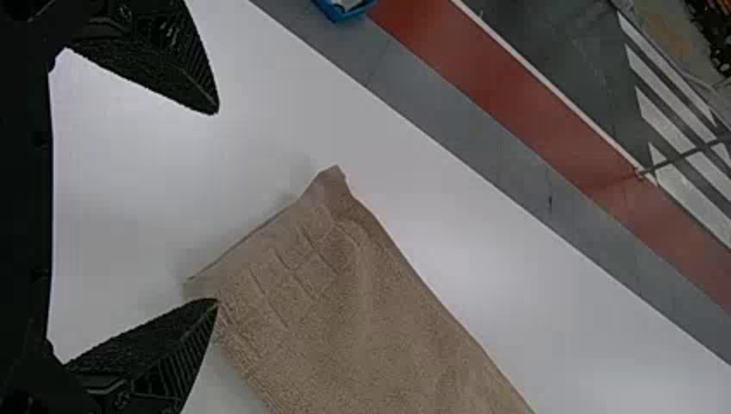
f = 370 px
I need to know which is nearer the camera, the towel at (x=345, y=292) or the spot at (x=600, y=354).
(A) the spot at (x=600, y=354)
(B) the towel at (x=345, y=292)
B
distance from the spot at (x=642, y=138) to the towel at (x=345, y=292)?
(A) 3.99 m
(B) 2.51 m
A
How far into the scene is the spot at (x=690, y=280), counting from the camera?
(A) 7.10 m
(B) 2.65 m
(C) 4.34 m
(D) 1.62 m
B
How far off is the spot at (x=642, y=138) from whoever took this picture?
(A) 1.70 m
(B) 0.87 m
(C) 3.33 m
C
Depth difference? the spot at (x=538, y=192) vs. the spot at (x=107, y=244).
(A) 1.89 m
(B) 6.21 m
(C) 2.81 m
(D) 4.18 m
A
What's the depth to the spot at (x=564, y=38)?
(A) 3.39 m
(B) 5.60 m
A
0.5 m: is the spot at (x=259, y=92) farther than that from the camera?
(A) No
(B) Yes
A
